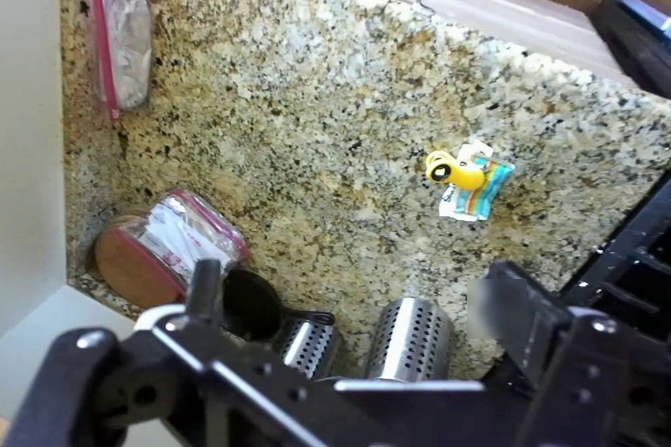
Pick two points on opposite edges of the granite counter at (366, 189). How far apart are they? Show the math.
Real size ≈ 82.9 cm
Endpoints: (65, 189), (648, 189)
Apparent size = 648 - 65 = 583 px
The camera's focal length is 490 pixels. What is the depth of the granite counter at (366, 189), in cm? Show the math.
Depth = focal length * real size / apparent size = 490 * 82.9 / 583 = 69.7 cm
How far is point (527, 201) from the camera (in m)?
0.633
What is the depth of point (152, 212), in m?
0.811
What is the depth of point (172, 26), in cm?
70.1
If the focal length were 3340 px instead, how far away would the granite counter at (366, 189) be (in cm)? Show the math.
Depth = focal length * real size / apparent size = 3340 * 82.9 / 583 = 474.9 cm
